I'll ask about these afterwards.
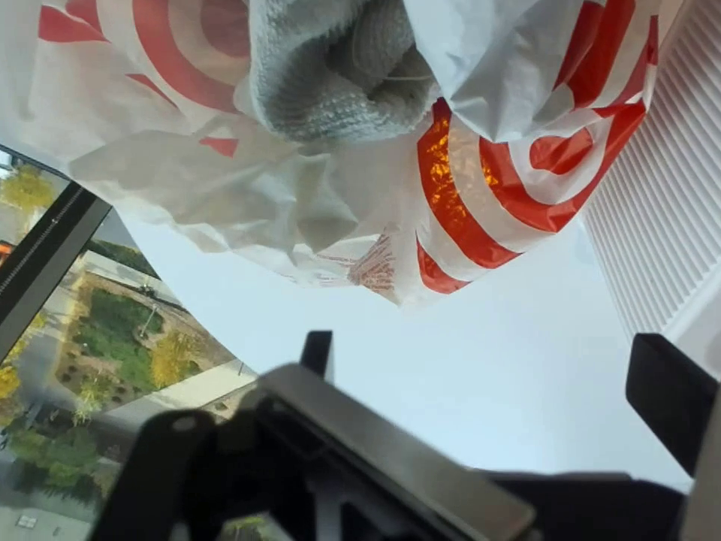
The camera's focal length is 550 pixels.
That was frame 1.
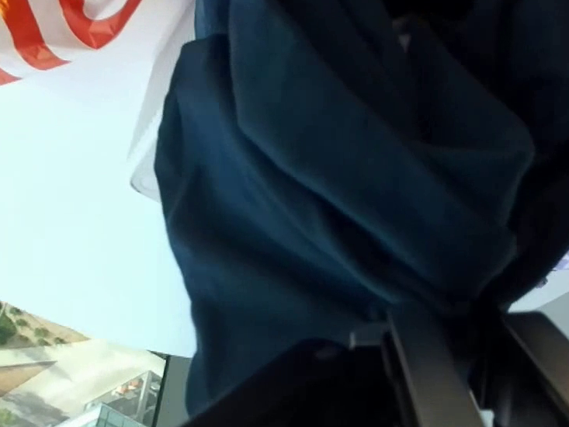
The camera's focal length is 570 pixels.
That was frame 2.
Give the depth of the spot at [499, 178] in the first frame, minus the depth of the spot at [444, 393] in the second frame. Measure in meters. 0.295
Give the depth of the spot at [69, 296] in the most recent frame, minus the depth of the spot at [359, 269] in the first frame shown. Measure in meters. 0.302
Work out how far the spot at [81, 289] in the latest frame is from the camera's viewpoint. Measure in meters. 0.749
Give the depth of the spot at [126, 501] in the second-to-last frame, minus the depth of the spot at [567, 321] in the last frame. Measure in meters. -1.111
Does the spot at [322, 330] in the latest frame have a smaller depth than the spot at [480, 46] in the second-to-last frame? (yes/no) Yes
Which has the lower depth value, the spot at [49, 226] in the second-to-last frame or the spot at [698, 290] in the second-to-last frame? spot at [698, 290] in the second-to-last frame
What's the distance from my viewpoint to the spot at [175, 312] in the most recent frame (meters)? 0.773
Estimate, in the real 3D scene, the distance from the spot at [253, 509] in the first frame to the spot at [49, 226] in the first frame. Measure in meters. 1.158
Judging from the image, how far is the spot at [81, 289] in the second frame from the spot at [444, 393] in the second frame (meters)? 0.716
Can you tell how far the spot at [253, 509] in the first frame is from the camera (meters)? 0.113
